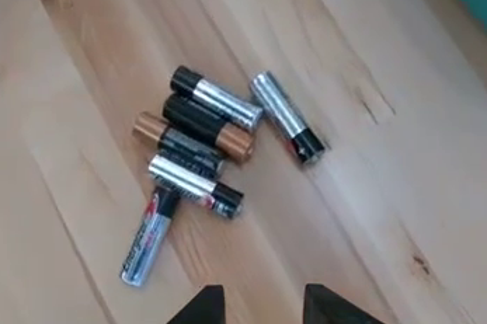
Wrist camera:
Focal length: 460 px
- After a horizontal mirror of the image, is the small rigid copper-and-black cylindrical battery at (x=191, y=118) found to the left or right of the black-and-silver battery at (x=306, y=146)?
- right
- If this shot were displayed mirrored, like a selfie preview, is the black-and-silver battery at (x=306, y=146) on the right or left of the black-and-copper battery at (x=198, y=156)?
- left
